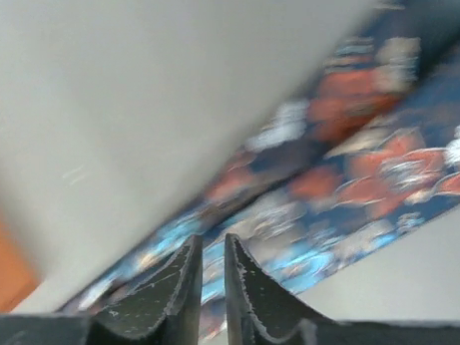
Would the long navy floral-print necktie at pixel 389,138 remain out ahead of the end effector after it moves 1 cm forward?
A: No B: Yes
B

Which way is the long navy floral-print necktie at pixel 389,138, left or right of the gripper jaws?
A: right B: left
A

